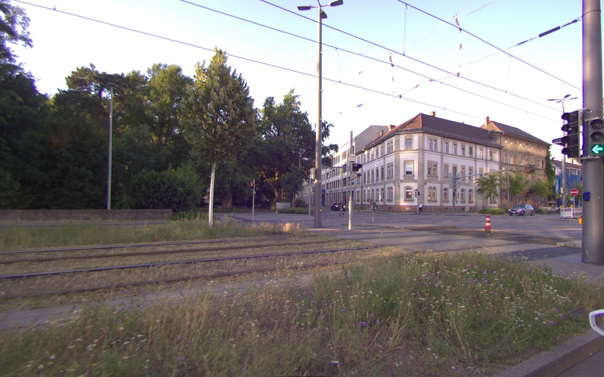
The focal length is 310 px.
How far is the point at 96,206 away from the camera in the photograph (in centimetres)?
2220

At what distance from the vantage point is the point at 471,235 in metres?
12.2

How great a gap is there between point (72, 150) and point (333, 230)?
19.1 metres

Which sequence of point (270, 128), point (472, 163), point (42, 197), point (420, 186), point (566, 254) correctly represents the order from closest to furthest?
point (566, 254)
point (42, 197)
point (420, 186)
point (270, 128)
point (472, 163)

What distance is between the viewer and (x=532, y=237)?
11.9m

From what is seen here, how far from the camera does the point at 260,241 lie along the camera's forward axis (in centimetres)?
992

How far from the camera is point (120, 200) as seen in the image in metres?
22.4

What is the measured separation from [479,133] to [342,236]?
60.1m

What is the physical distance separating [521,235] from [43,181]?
2743 cm

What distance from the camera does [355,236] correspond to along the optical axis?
11.2 meters

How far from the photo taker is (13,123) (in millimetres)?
21655

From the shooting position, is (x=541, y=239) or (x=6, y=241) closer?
(x=6, y=241)

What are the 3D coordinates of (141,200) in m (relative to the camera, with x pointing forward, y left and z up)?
(22.54, 11.88, -0.66)

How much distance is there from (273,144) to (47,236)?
3630cm

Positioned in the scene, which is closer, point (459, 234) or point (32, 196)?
point (459, 234)

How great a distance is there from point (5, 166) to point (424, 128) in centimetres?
4765

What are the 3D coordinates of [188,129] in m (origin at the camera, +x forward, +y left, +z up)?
(13.13, 4.90, 2.50)

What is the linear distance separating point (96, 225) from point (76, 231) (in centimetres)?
65

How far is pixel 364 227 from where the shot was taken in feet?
48.6

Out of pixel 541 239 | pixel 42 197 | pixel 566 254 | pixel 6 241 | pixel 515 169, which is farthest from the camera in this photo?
pixel 515 169

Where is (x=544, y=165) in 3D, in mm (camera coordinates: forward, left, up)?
(71032, -55077, 5533)

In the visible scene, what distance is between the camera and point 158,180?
2310 cm
